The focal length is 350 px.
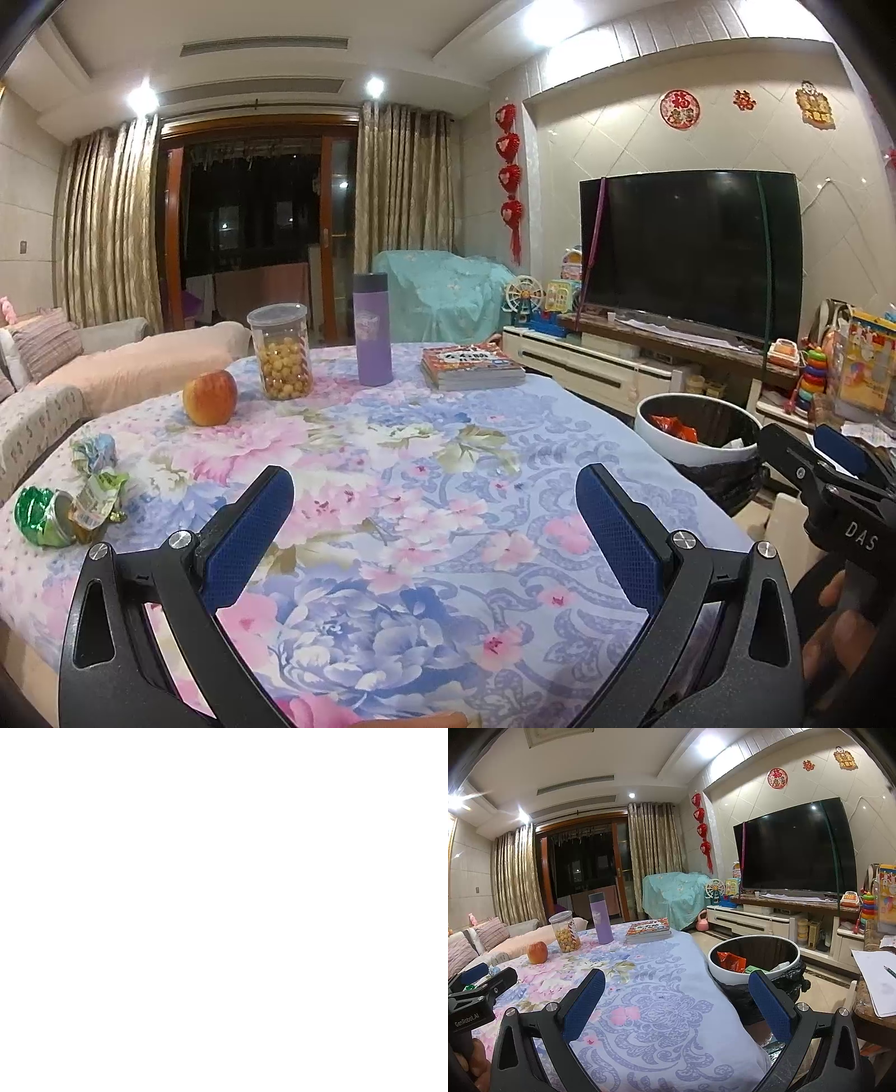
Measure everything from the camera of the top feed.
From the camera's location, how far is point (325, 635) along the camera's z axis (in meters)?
0.156

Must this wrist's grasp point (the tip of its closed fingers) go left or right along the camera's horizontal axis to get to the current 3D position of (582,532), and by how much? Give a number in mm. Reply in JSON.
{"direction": "right", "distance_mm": 122}

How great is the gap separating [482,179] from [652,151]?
63.07 inches

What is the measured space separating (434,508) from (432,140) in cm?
317.8

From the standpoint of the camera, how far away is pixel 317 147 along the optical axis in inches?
105.42

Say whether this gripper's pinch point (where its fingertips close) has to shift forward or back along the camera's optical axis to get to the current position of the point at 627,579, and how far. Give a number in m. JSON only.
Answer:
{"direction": "back", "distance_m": 0.065}

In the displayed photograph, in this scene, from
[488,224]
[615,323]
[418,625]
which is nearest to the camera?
[418,625]

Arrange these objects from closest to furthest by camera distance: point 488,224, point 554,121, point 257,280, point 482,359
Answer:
point 482,359 < point 554,121 < point 488,224 < point 257,280

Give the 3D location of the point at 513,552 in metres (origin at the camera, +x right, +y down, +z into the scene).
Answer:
(0.061, 0.137, 0.227)

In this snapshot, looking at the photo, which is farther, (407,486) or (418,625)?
(407,486)

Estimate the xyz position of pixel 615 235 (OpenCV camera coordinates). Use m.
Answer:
(0.917, -0.661, 1.459)

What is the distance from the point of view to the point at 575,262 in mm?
1896

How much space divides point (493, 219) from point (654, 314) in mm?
1636

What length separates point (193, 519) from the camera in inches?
9.44

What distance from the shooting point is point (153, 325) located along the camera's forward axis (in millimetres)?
1981

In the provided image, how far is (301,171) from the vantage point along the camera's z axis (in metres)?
2.930

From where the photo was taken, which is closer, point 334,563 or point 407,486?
point 334,563

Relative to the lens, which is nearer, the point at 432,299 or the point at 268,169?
the point at 432,299

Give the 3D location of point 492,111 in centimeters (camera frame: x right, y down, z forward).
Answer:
(48.4, -207.5, 219.3)

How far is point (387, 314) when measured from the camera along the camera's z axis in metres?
0.586

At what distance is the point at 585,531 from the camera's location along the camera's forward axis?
0.239 meters

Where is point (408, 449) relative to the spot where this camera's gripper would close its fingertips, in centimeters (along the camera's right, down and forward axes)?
(-2.6, 5.5, 24.8)

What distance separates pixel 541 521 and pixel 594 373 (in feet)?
4.729

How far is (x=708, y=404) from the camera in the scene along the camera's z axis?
0.409 meters

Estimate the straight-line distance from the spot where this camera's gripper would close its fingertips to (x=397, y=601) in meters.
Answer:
0.131

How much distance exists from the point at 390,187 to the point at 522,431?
8.901 feet

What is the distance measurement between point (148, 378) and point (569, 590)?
170.7 centimetres
